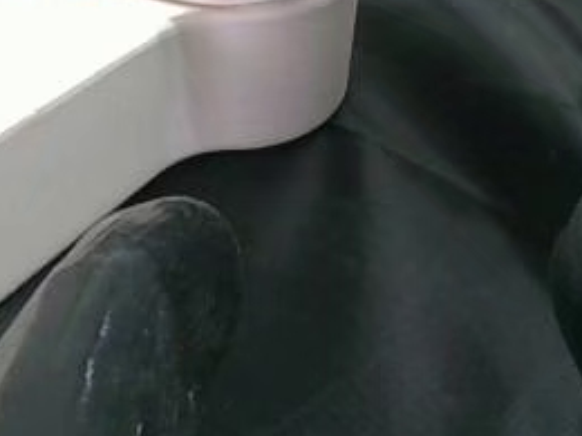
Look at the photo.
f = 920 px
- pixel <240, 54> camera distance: 17.8 cm
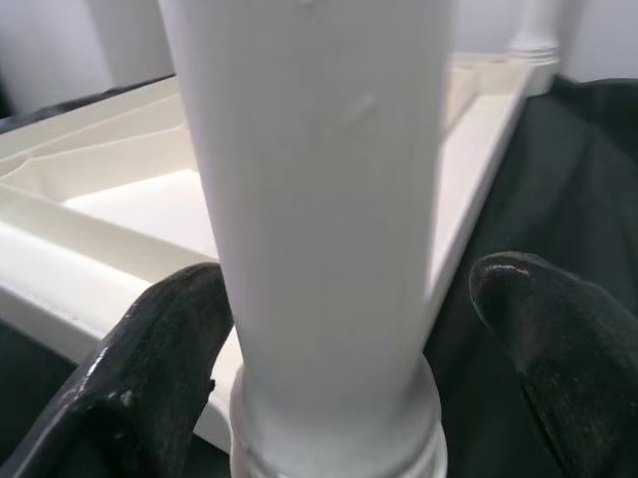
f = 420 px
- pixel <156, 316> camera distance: 6.9 cm
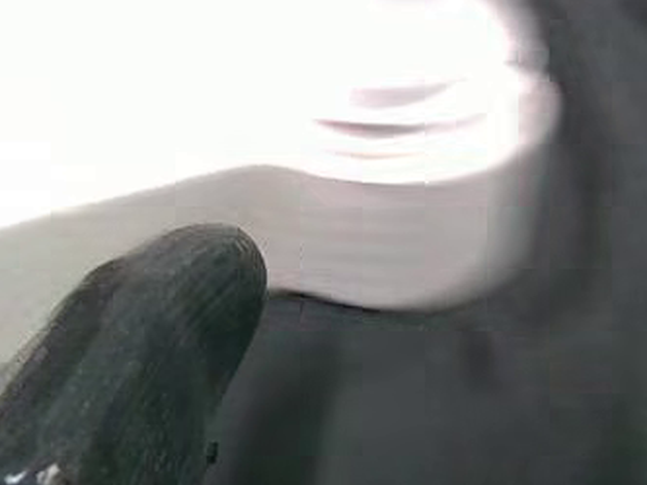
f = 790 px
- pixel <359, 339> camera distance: 15.3 cm
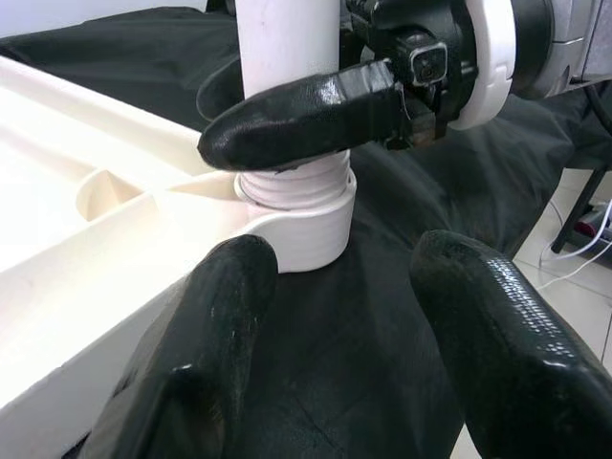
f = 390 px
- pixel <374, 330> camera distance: 15.3 cm
